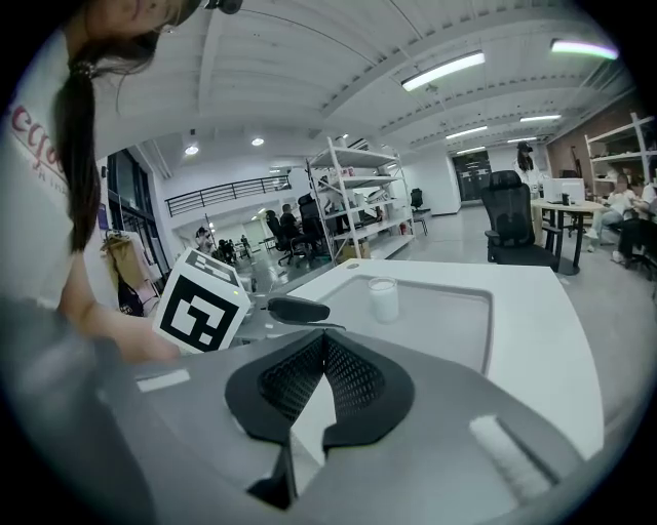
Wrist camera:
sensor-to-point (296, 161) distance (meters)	6.92
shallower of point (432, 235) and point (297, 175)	point (432, 235)
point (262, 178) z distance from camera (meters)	6.31
